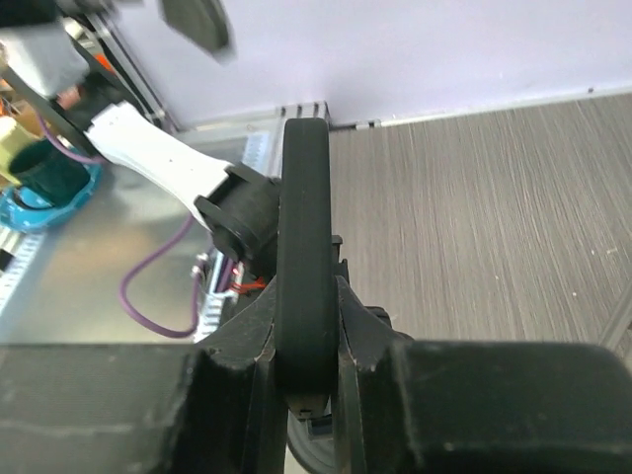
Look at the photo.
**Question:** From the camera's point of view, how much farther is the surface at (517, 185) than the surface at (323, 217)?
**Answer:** 382 mm

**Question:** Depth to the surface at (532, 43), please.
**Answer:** 542 mm

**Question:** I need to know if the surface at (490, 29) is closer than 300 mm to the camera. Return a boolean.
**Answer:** false

